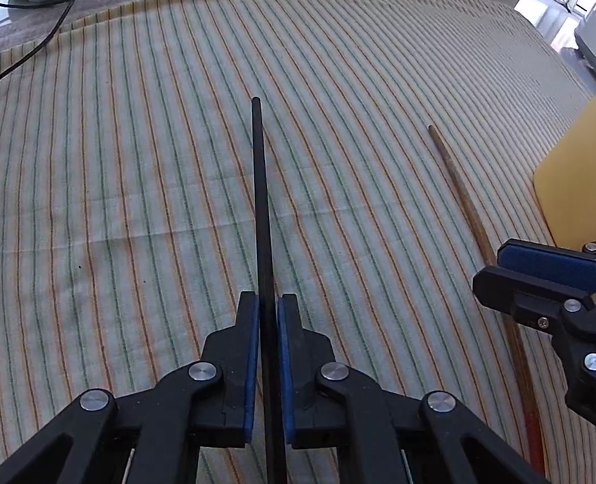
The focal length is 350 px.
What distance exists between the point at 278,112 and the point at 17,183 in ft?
0.476

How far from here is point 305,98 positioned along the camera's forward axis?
190 millimetres

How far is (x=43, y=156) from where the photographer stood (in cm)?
14.0

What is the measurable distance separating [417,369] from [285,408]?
8.4 cm

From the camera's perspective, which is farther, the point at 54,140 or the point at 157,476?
the point at 54,140

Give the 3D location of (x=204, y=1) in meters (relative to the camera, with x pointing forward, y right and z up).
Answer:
(0.219, -0.070, 0.187)

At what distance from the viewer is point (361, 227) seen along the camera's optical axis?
163 millimetres

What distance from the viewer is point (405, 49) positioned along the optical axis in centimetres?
24.0

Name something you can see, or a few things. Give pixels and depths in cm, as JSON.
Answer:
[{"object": "black chopstick", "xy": [261, 197], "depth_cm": 15.1}]

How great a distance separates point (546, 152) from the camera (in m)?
0.228

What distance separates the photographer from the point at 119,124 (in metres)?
0.157

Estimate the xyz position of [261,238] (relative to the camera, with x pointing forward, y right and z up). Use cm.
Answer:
(14.2, -1.5, 0.2)

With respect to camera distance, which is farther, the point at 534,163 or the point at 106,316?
the point at 534,163

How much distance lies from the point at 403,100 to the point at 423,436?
201mm

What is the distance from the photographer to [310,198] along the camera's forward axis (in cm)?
16.3

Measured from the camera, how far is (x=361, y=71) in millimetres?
213

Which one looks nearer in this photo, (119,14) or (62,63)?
(62,63)

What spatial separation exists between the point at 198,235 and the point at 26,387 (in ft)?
0.331
